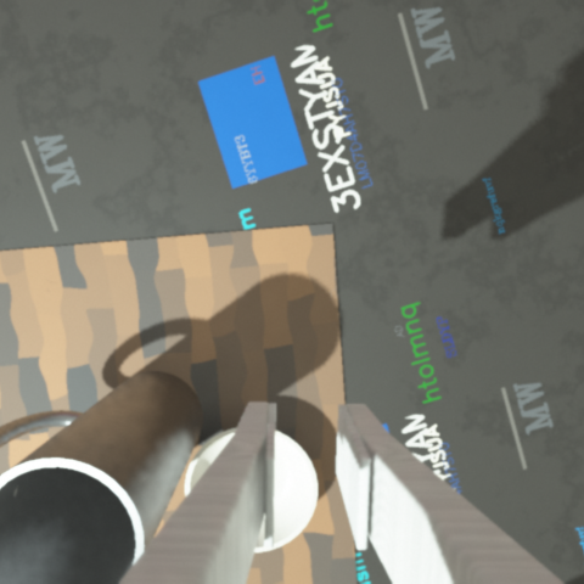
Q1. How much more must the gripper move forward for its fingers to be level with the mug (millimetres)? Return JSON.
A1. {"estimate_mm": 67}

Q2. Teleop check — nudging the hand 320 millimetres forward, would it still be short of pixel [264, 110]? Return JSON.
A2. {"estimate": false}

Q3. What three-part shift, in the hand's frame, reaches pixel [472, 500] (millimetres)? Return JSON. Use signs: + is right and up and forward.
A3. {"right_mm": 133, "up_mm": -117, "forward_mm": 132}

